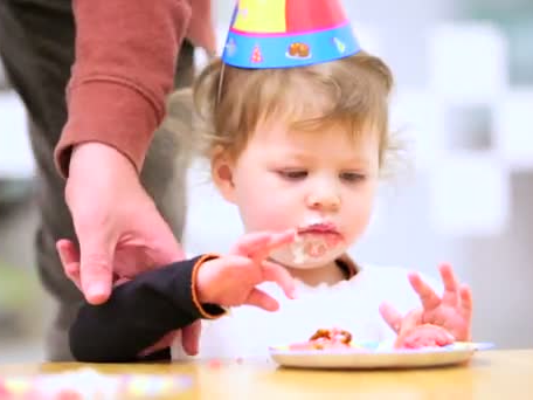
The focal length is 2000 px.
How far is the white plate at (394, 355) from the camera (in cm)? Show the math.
Edge pixels: (270, 355), (489, 348)
Actual size ≈ 18.1 cm
Apparent size = √((489 − 270)² + (355 − 348)²) = 219 px
Depth = focal length × actual size ÷ apparent size = 2000 × 18.1 ÷ 219 = 165.3 cm
